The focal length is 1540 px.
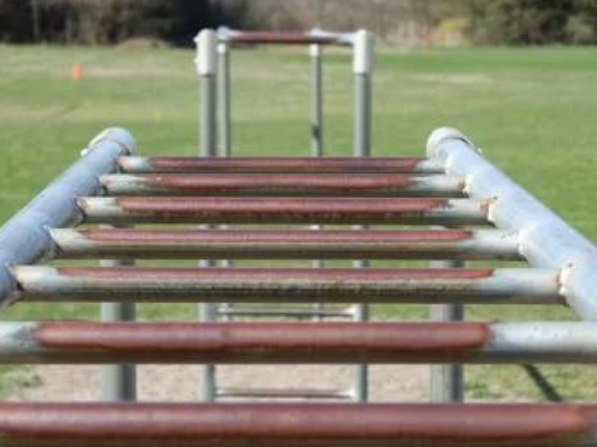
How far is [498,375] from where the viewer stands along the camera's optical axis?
26.6 ft

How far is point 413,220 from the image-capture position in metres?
2.72

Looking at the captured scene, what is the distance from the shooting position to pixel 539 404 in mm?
1422

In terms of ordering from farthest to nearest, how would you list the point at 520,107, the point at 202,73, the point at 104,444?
the point at 520,107 > the point at 202,73 > the point at 104,444

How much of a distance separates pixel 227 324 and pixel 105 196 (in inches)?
53.3

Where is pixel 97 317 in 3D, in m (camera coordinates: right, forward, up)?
(-1.25, 9.56, -0.58)

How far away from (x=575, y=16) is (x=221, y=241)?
78.4 metres

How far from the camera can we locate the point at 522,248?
2438 millimetres

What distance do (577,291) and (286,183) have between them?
1208 millimetres

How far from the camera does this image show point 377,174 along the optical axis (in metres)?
3.29

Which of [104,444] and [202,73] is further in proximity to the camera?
[202,73]

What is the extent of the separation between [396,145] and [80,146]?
14.0 ft

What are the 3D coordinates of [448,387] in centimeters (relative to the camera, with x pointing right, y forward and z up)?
(39, 406, -43)

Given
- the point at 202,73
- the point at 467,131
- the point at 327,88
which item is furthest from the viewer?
the point at 327,88

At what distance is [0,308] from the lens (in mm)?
1992

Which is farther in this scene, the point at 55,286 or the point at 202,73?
the point at 202,73

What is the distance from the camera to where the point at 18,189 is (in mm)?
15634

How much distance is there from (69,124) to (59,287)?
77.4ft

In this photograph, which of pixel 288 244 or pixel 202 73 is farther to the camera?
pixel 202 73

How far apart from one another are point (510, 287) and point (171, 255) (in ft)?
2.04

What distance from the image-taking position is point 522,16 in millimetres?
79391

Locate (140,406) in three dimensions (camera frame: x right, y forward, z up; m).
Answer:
(-0.14, 1.37, -0.16)

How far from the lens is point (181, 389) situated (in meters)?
7.70
